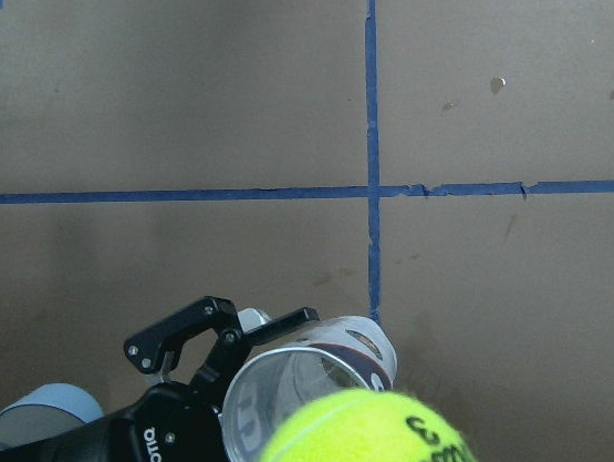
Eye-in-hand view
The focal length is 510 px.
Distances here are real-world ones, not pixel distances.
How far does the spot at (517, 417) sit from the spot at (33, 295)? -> 46.0 cm.
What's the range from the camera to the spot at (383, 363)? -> 31.4 cm.
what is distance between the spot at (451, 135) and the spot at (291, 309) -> 20.9 cm.
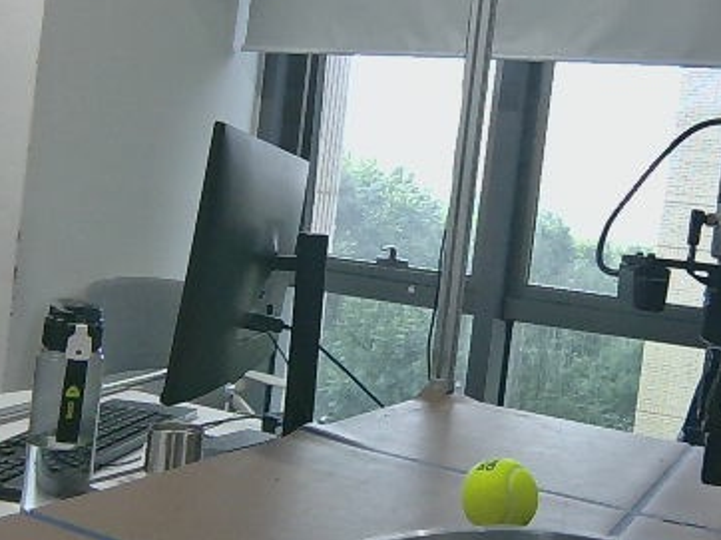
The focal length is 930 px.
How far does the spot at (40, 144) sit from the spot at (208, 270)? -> 144.1 cm.
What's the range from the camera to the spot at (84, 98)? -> 242.2 cm.
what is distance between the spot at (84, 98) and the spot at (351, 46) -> 81.5 cm.
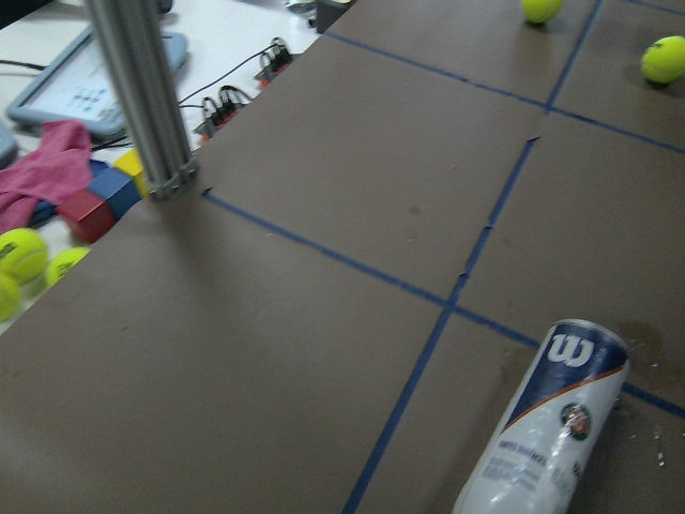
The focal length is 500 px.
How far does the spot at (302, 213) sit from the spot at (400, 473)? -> 32.4 cm.
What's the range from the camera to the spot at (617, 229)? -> 61.7 cm.
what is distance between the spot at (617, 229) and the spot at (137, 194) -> 66.2 cm.
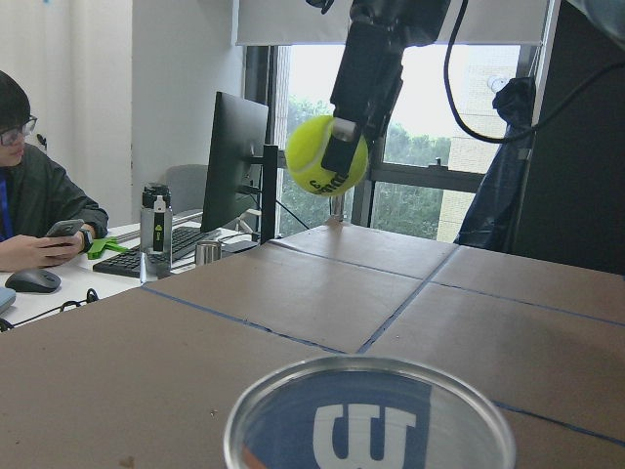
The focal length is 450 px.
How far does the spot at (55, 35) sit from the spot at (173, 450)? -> 241.9 cm.
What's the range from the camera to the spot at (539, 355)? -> 65.1 cm.
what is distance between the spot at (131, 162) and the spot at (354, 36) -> 216.9 cm.
